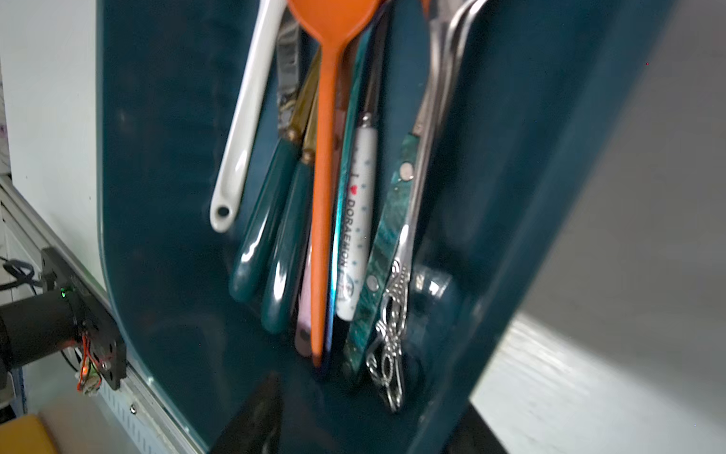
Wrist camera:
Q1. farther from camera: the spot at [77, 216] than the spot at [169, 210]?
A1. Yes.

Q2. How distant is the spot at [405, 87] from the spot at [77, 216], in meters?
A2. 0.365 metres.

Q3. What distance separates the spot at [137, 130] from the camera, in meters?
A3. 0.133 metres.

